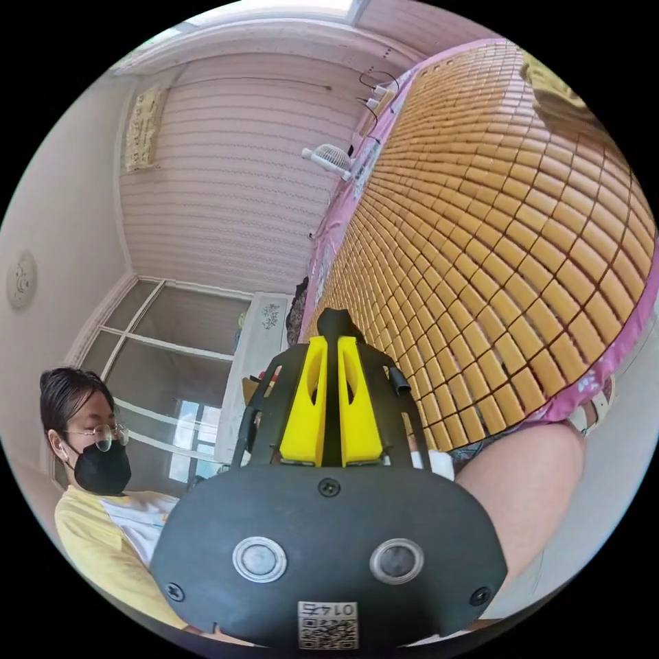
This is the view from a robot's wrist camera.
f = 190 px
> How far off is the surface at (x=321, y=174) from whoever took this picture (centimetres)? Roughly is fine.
155 centimetres
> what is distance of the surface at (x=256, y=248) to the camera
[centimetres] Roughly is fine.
216 centimetres
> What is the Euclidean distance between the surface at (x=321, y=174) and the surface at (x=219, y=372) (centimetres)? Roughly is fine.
235 centimetres
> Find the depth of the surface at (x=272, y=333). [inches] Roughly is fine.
87 inches
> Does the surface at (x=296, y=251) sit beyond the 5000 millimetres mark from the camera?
no
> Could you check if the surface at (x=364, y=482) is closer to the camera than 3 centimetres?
no
